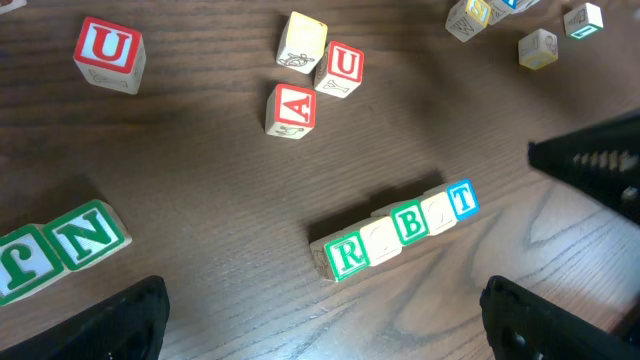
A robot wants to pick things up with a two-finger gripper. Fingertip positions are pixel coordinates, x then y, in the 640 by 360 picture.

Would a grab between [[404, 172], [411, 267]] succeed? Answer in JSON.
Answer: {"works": true}

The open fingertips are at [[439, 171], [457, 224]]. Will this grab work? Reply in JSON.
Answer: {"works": false, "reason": "off_balance"}

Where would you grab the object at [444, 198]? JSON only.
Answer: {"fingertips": [[383, 193], [404, 252]]}

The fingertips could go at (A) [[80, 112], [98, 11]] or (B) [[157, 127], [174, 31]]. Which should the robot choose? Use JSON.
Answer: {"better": "A", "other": "slips"}

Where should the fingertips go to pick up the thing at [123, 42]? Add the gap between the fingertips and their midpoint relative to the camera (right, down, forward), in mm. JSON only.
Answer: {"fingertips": [[68, 53], [160, 76]], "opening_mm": 54, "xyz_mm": [-137, -76, 214]}

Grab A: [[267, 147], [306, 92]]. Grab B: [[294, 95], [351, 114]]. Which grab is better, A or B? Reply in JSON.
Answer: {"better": "A", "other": "finger_hits_object"}

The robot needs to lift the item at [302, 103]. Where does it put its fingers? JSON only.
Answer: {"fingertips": [[240, 113], [325, 110]]}

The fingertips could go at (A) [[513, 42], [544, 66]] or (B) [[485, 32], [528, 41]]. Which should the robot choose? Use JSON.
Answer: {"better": "A", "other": "finger_hits_object"}

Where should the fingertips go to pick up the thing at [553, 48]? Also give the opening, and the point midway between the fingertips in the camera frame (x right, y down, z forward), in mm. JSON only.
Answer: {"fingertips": [[513, 26], [549, 71]], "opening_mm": 74, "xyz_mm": [257, -161, 395]}

